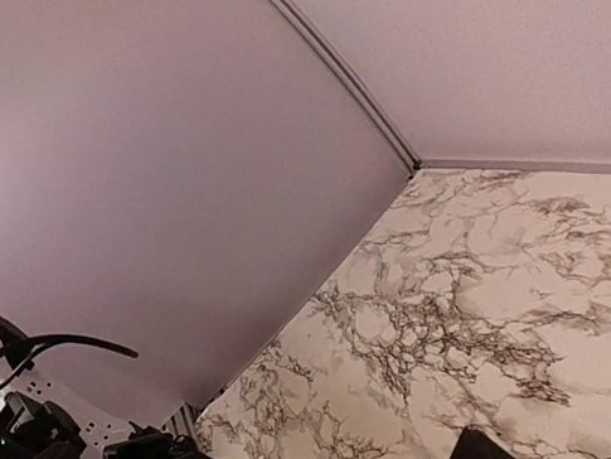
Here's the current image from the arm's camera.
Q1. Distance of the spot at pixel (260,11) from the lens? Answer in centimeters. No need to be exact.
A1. 82 centimeters

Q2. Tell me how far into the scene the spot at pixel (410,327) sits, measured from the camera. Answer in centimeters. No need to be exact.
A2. 59 centimeters

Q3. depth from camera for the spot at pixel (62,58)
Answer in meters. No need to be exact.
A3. 0.67 meters

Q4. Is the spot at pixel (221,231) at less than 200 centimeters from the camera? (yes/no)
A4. yes

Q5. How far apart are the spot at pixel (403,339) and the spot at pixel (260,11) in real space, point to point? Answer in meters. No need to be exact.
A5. 0.69 meters

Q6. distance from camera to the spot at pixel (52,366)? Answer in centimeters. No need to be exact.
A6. 71 centimeters

